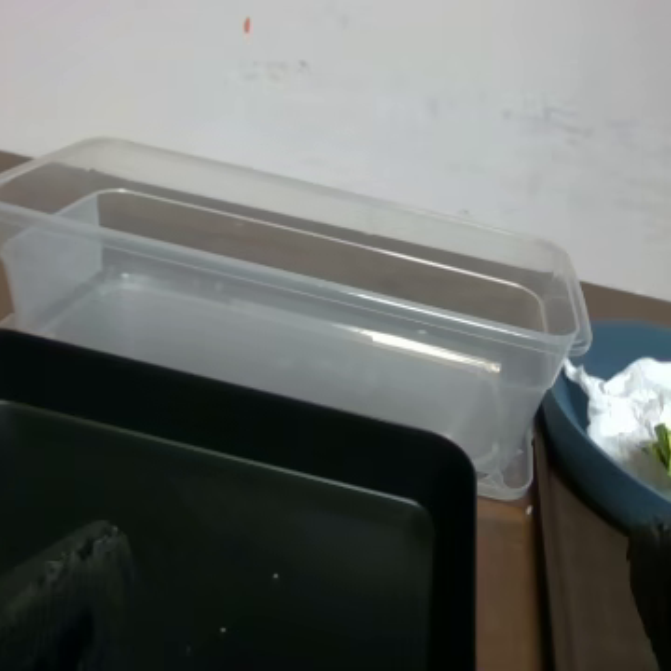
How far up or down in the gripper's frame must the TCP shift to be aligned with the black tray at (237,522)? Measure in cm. 13.4 cm down
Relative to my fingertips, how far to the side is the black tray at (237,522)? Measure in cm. 6.6 cm left
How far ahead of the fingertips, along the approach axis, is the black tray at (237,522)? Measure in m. 0.149 m
